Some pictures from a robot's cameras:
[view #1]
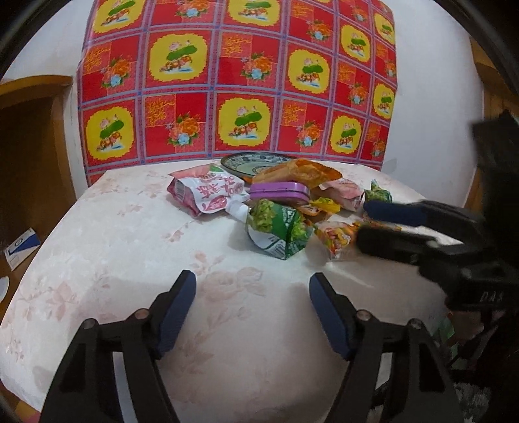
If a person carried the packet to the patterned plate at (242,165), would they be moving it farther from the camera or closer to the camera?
farther
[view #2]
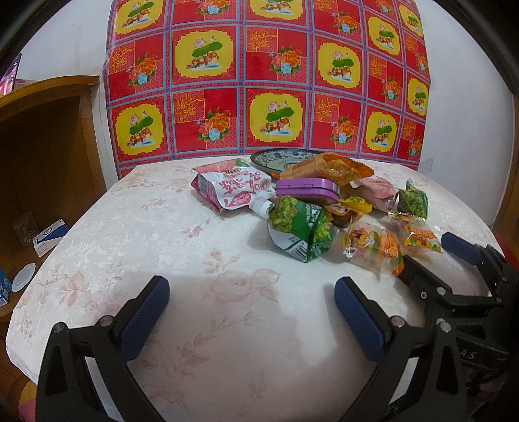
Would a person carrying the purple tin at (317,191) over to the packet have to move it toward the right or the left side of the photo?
left
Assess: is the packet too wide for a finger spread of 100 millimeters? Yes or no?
no
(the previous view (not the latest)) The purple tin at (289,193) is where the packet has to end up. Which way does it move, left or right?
right
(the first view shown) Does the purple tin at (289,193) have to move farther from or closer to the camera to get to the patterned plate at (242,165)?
farther
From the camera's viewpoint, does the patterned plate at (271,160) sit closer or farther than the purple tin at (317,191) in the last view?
farther
